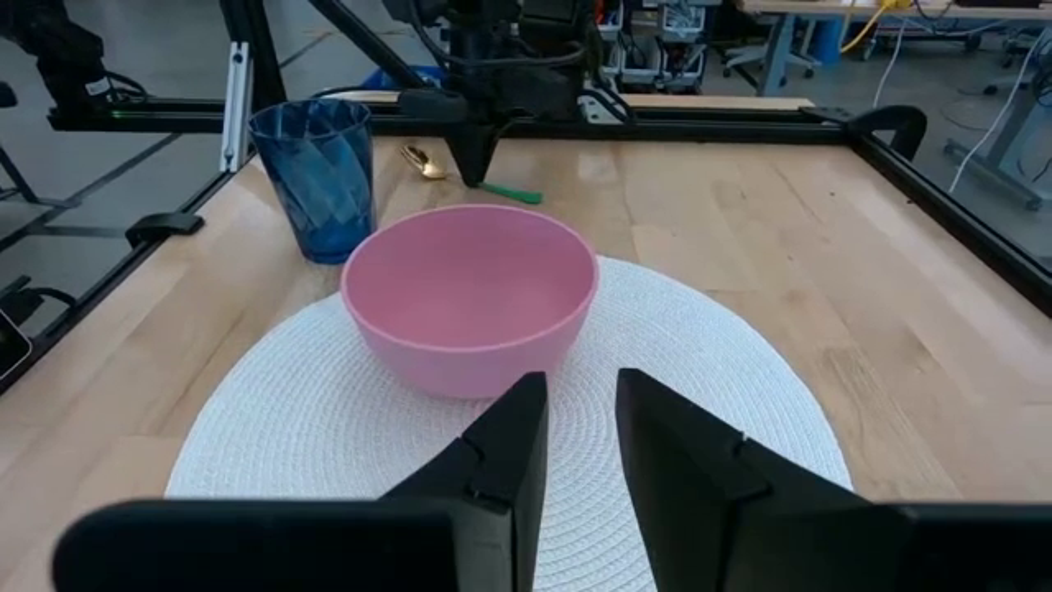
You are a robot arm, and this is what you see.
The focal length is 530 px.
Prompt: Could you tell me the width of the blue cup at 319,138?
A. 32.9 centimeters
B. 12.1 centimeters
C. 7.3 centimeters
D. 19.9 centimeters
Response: C

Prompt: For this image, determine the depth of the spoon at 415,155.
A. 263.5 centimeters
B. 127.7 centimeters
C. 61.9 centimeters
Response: C

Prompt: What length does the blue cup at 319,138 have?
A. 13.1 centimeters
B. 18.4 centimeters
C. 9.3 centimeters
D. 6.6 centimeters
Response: A

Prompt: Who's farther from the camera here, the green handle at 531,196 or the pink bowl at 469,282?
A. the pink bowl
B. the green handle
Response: B

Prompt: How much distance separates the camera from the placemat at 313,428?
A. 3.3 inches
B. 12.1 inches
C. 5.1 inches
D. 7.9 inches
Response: B

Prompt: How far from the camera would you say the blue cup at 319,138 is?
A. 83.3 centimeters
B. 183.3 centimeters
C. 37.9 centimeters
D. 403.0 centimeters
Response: C

